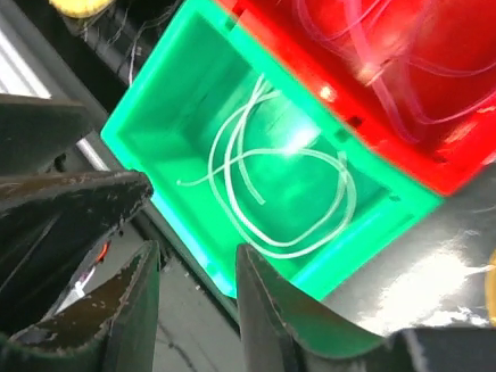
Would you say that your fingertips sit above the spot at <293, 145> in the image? Nope
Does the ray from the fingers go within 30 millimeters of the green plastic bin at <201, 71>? Nope
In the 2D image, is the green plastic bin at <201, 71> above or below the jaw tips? Above
